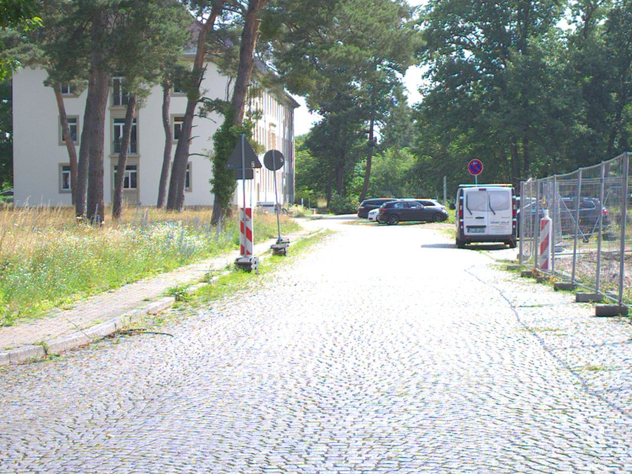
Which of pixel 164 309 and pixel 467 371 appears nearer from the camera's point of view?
pixel 467 371

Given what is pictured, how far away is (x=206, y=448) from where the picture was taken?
1022 centimetres

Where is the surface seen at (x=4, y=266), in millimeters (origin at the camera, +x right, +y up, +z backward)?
(-4291, -400, -23700)

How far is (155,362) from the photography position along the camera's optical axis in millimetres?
15814

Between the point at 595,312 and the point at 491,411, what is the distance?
32.0ft

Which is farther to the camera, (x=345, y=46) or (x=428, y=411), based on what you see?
(x=345, y=46)

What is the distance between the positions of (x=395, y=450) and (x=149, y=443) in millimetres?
1567

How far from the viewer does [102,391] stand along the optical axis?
13754mm

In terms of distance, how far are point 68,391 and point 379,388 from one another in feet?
8.31

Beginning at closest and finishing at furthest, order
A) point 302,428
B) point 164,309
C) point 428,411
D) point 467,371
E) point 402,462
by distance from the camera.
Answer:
point 402,462
point 302,428
point 428,411
point 467,371
point 164,309

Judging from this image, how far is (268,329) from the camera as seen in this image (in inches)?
768

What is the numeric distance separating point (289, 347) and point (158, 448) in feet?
22.5

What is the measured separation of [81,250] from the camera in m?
28.5

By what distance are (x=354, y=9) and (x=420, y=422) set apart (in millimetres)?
55640

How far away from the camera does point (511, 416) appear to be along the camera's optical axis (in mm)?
11555

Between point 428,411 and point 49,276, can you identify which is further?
point 49,276

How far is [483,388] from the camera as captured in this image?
13.2 meters

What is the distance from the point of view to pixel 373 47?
65.7 meters

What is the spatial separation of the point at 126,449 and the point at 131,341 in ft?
28.1

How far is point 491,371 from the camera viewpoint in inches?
567

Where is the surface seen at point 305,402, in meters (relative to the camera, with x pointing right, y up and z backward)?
(-0.07, -1.19, -12.46)

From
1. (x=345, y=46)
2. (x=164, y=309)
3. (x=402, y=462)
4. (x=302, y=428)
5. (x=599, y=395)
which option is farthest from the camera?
(x=345, y=46)

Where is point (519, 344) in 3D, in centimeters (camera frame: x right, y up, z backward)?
(203, -106, -1702)
